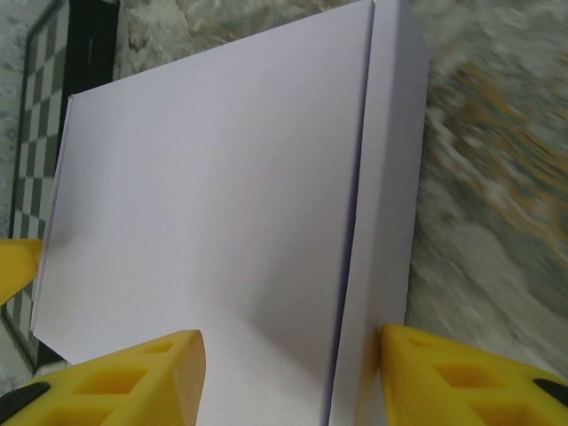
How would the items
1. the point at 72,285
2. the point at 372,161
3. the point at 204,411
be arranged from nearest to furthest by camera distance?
the point at 372,161 < the point at 204,411 < the point at 72,285

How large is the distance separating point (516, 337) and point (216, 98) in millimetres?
123

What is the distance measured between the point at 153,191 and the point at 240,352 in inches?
2.95

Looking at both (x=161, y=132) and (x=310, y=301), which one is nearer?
(x=310, y=301)

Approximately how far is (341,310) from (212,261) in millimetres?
48

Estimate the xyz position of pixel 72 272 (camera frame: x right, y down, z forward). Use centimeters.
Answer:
(-11.0, 3.1, 17.8)

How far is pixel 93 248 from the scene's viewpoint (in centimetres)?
16.8

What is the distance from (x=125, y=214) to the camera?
153mm

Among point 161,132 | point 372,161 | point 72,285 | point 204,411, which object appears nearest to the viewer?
point 372,161

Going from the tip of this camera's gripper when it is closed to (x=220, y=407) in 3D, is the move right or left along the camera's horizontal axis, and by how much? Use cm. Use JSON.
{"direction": "left", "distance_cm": 2.1}

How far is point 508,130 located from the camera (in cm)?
10.6

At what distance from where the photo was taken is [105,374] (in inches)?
2.80

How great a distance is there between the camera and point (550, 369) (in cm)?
9.5

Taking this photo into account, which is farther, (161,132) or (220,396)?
(161,132)

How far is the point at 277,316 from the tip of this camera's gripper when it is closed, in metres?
0.008

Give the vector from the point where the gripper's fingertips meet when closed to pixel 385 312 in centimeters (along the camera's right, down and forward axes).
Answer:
(2.7, -0.8, 0.3)

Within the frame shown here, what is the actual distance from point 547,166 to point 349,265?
66mm

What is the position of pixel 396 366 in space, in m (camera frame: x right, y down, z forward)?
(0.025, 0.034, 0.077)

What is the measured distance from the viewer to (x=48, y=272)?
197 millimetres

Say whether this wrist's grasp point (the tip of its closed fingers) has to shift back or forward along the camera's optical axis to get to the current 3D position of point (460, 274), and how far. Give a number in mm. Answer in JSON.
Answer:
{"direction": "forward", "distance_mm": 19}

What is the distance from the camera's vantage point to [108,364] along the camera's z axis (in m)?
0.07

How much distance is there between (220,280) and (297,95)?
0.203 feet

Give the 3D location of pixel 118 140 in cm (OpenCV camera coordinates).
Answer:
(-8.1, -3.5, 16.7)

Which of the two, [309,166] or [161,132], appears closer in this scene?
[309,166]

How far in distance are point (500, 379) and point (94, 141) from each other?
0.20 metres

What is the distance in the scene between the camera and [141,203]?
146 millimetres

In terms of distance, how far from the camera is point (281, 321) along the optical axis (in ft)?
0.31
